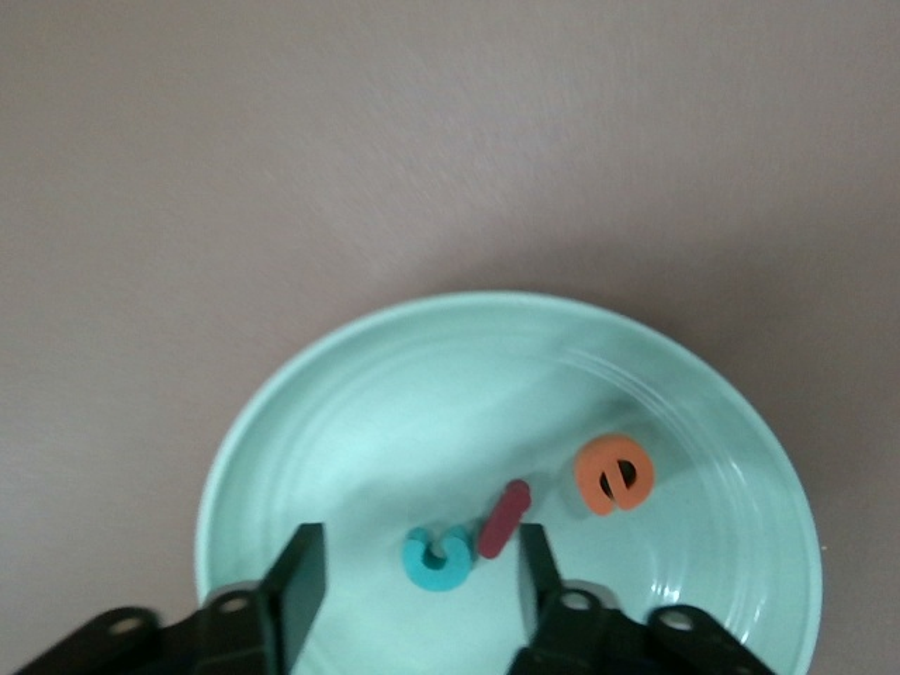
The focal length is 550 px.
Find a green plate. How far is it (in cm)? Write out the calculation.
Location: (353, 408)
Endpoints: (206, 483), (800, 483)
Apparent size = 800 - 206 = 594 px
Real size ≈ 18.0 cm
Depth = focal length * real size / apparent size = 550 * 18.0 / 594 = 16.7 cm
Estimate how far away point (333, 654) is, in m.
0.201
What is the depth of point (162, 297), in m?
0.192
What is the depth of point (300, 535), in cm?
14.9
